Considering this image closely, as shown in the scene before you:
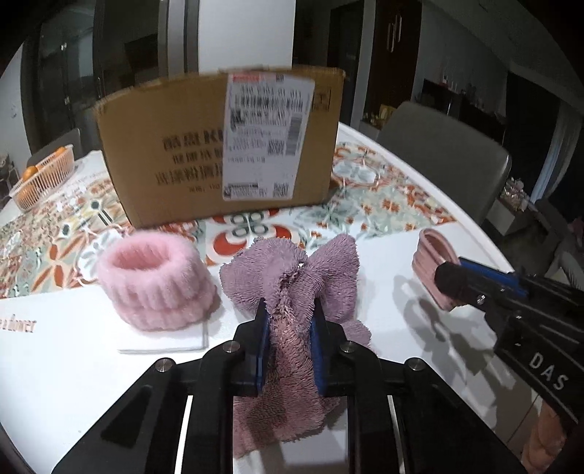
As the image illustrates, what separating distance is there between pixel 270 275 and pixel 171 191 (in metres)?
0.148

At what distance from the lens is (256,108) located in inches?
6.29

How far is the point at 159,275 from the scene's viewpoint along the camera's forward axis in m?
0.111

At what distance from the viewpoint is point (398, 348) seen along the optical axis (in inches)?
5.45

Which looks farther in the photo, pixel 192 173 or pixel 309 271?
pixel 192 173

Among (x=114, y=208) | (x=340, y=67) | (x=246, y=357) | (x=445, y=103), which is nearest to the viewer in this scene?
(x=246, y=357)

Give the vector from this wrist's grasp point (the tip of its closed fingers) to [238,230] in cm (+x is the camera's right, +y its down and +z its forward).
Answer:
(-5.0, -5.2, 8.9)

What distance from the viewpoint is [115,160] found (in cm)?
15.0

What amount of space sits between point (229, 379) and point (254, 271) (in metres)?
0.065

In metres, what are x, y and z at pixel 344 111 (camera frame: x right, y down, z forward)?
(0.730, -1.823, 2.540)

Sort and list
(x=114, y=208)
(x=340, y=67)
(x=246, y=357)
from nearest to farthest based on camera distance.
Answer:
(x=246, y=357) < (x=114, y=208) < (x=340, y=67)

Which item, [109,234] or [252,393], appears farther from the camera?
[109,234]

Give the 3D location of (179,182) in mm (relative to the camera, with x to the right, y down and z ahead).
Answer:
(-105, -62, 189)

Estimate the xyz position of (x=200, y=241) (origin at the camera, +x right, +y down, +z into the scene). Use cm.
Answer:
(-8.5, -0.6, 20.6)

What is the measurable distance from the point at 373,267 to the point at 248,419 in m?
0.160

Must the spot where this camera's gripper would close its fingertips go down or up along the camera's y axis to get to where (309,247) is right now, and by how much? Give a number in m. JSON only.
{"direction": "up", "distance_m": 0.035}

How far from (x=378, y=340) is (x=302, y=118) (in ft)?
0.630

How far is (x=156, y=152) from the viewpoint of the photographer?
161 millimetres

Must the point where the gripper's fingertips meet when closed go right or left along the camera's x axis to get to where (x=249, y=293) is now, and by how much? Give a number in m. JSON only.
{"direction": "left", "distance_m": 0.021}

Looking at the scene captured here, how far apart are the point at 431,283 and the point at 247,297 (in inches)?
4.43

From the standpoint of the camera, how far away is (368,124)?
202.5cm

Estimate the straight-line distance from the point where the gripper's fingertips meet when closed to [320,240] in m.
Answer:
0.100

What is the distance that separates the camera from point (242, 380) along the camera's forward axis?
0.213 feet

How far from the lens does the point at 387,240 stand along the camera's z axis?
0.222 meters

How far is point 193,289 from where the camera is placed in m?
0.127

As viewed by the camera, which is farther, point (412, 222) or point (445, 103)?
point (445, 103)

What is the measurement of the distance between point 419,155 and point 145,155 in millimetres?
506
